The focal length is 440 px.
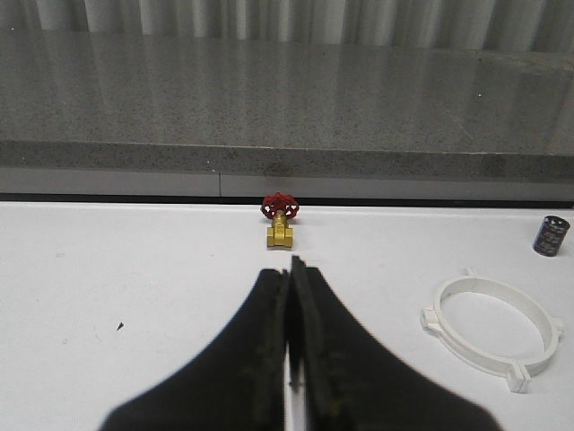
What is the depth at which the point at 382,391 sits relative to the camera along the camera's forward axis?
0.214ft

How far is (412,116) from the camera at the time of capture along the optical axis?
718 mm

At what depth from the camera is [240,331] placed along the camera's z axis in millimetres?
87

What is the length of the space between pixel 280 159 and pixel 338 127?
116mm

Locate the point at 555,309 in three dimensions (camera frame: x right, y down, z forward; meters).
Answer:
(0.301, 0.128, 0.499)

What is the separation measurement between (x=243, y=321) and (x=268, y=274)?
28 mm

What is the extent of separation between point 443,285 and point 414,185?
0.192 metres

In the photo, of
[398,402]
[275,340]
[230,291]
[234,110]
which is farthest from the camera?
[234,110]

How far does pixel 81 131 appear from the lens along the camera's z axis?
2.024ft

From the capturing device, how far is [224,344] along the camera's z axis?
0.266 ft

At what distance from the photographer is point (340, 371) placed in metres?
0.071

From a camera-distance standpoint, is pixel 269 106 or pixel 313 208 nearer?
pixel 313 208

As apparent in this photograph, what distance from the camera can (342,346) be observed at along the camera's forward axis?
8.0 centimetres

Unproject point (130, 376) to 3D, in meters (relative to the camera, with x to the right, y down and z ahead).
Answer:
(-0.143, 0.165, 0.404)

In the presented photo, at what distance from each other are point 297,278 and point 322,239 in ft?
1.571

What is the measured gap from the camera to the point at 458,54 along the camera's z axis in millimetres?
1063

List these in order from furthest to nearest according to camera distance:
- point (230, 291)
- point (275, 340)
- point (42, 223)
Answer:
point (42, 223) > point (230, 291) > point (275, 340)

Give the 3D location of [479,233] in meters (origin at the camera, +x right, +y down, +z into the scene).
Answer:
(0.267, 0.052, 0.616)

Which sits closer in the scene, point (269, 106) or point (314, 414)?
point (314, 414)

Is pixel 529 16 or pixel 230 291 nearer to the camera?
pixel 230 291

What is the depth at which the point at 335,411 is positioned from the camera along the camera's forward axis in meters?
0.062

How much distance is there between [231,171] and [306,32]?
1.944 feet

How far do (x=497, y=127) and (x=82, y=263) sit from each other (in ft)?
2.041
